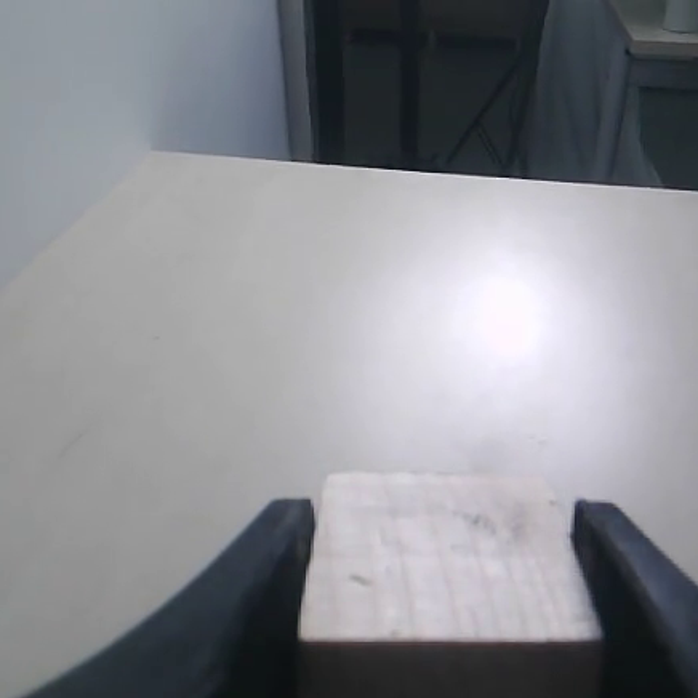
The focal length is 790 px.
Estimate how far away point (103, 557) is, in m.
0.413
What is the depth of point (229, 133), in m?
1.128
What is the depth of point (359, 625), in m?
0.081
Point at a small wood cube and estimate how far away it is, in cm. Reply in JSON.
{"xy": [450, 636], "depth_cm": 8.4}
